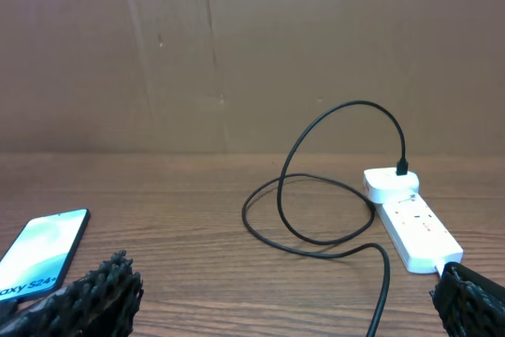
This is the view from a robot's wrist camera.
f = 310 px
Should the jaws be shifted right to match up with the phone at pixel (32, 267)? No
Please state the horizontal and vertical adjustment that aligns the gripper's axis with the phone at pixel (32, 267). Go 29.8 cm left and 17.5 cm down.
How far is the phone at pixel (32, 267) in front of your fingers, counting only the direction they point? It's 19.1 cm.
